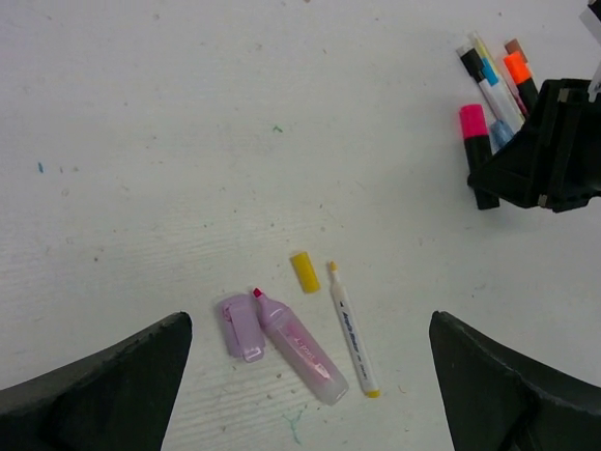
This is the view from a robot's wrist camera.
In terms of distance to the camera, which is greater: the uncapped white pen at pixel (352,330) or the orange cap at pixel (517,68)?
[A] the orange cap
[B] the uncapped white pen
A
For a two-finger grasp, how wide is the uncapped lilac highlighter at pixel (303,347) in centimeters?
2.5 cm
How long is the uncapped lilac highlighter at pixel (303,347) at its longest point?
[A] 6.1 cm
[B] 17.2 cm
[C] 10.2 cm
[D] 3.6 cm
C
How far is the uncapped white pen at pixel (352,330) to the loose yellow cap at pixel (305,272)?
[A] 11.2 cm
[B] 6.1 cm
B
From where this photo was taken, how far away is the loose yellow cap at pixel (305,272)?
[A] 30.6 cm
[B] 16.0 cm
A
